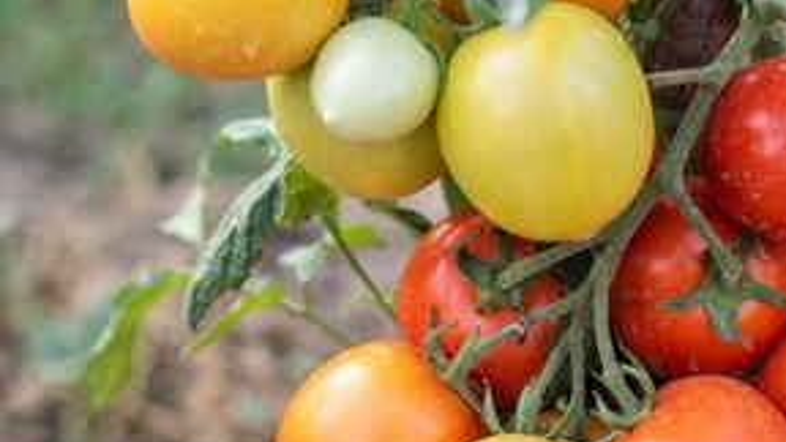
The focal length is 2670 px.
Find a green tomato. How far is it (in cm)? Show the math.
Pixel: (375, 83)
Endpoints: (317, 110), (432, 55)
Size in the image = sqrt((432 - 317)^2 + (110 - 55)^2) = 127 px
True size: about 3.1 cm
Depth = focal length * true size / size in the image = 2670 * 3.1 / 127 = 65.2 cm
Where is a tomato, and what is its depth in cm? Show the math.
Pixel: (547, 124)
Endpoints: (541, 9), (552, 241)
Size in the image = sqrt((552 - 541)^2 + (241 - 9)^2) = 232 px
True size: about 5.7 cm
Depth = focal length * true size / size in the image = 2670 * 5.7 / 232 = 65.6 cm
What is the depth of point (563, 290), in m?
0.748
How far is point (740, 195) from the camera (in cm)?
72.0
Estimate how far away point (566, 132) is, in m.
0.647
